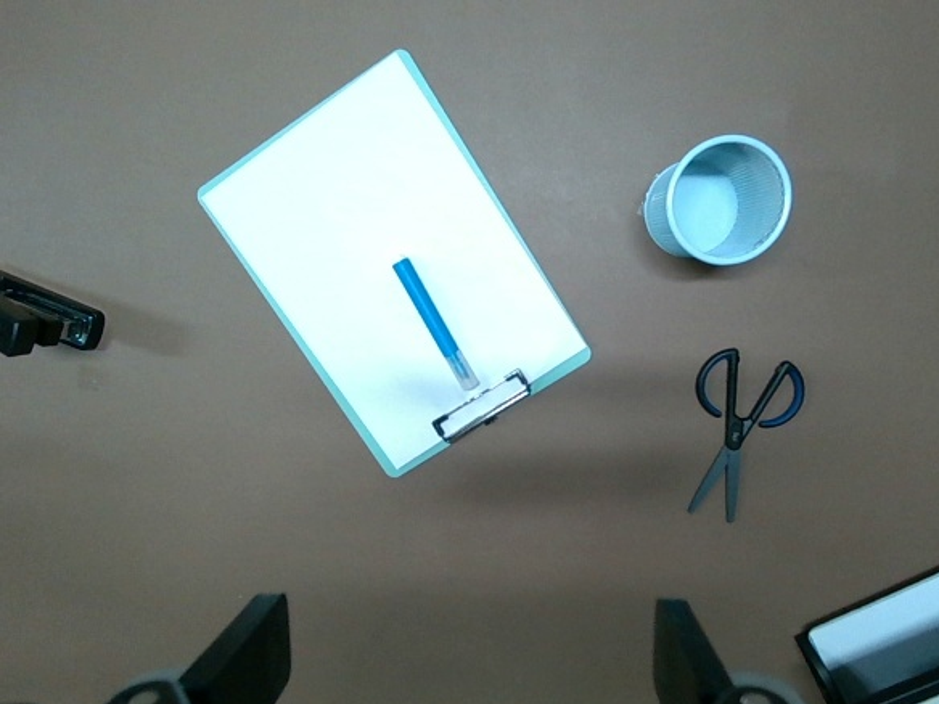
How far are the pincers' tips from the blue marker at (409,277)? 41.1 centimetres
